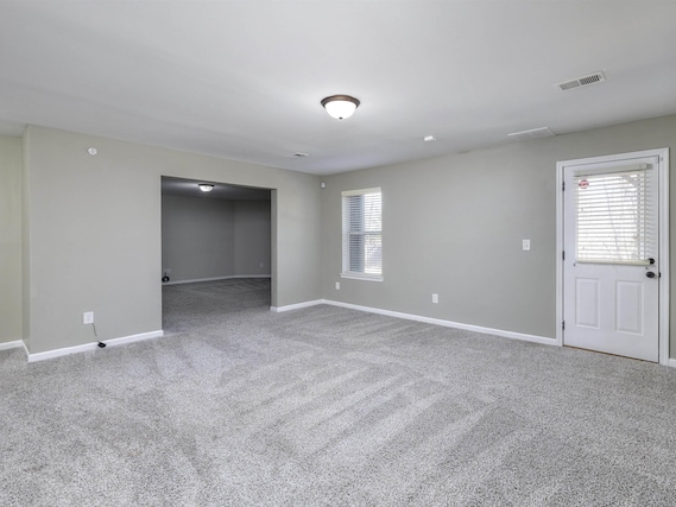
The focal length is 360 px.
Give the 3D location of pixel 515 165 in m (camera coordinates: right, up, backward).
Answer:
(2.14, 1.06, -4.31)

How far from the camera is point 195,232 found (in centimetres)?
991

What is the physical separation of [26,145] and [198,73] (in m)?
2.56

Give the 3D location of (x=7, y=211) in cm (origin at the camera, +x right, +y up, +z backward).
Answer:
(-369, 47, -415)

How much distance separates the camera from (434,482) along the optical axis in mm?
1837

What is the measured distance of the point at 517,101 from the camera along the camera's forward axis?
9.88 feet

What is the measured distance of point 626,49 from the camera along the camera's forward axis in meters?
2.17

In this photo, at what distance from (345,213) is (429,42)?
427cm

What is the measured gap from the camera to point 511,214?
4377 millimetres

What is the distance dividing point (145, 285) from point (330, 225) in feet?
10.3

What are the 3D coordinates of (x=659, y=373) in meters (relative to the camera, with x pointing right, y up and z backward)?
(2.93, -1.09, -3.22)

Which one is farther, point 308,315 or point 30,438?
point 308,315

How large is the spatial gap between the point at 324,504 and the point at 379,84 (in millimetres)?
2655

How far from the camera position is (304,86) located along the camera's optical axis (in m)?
2.72

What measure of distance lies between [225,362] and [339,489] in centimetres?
218

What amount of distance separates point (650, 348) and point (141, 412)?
4585 millimetres

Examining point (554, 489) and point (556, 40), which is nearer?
point (554, 489)

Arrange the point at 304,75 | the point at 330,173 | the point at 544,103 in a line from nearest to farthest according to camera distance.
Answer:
1. the point at 304,75
2. the point at 544,103
3. the point at 330,173

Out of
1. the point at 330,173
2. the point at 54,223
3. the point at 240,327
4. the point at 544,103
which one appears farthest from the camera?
the point at 330,173

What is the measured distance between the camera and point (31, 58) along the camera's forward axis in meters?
2.34

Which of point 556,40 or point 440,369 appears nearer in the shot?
point 556,40

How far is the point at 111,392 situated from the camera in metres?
2.98

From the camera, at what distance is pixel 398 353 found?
388cm
